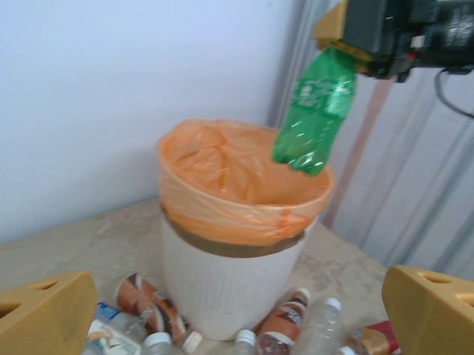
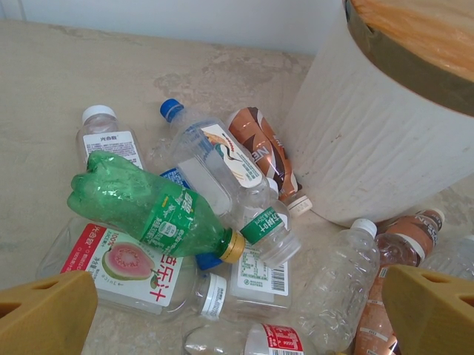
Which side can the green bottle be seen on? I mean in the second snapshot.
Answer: left
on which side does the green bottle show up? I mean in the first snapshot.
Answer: right
